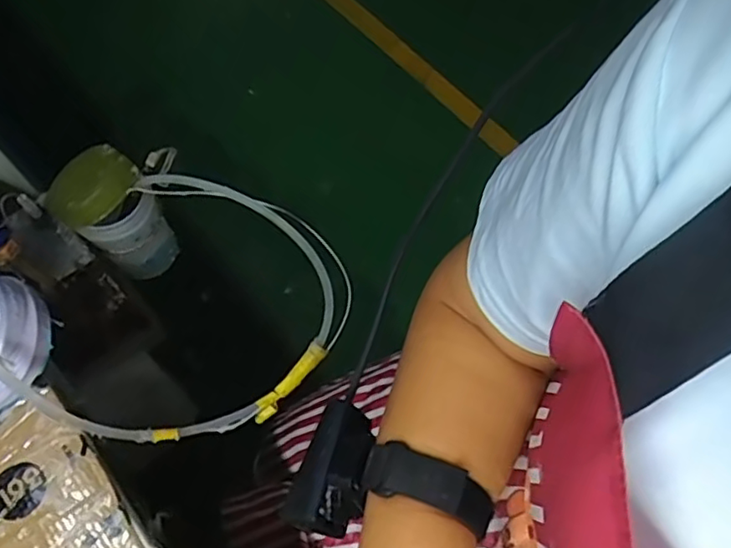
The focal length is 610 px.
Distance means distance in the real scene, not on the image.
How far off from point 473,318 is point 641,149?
0.151m

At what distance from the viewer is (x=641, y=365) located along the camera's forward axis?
0.621 ft

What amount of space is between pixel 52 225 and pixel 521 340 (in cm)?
42.8

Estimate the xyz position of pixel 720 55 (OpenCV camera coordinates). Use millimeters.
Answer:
(107, -66, 183)

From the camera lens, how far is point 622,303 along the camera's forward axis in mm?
196

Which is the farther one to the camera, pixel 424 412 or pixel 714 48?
pixel 424 412

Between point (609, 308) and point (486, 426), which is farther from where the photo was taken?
point (486, 426)

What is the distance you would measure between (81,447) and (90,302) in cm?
20.7

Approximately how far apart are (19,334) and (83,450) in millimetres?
84

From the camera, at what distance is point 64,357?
0.689m

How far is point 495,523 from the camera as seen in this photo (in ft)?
1.173

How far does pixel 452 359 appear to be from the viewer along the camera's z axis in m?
0.324

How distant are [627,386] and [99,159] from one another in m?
0.463

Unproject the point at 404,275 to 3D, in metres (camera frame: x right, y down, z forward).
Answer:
(0.084, 0.003, 1.302)

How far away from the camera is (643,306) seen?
0.191 meters

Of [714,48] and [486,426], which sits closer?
[714,48]

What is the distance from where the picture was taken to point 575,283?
249 millimetres

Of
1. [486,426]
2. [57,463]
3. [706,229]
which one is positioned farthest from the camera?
[57,463]

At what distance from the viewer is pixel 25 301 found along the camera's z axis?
1.247 feet

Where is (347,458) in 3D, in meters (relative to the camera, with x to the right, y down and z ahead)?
(-0.010, 0.098, 0.322)

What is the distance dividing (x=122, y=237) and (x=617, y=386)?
461mm

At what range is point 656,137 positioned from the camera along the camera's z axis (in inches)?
7.77

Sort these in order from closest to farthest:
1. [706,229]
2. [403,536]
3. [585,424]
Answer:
[706,229] < [585,424] < [403,536]
